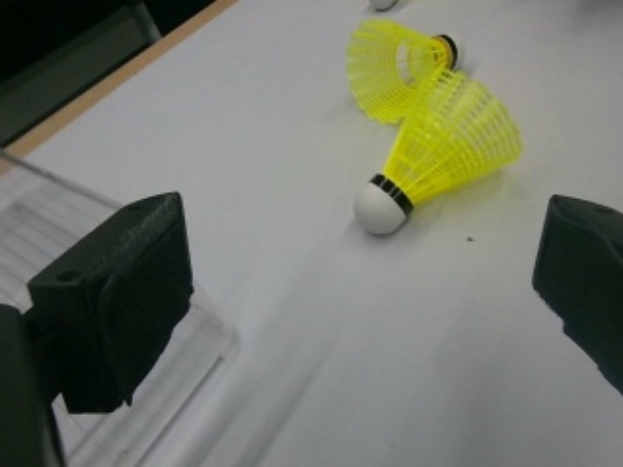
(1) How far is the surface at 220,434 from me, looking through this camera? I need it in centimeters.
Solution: 17.3
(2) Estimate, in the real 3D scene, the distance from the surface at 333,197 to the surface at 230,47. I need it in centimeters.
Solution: 27.3
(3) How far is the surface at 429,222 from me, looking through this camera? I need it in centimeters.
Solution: 21.6
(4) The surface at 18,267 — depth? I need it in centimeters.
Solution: 28.5
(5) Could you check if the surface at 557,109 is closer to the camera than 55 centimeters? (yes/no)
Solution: Yes
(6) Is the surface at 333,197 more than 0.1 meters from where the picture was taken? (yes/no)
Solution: Yes
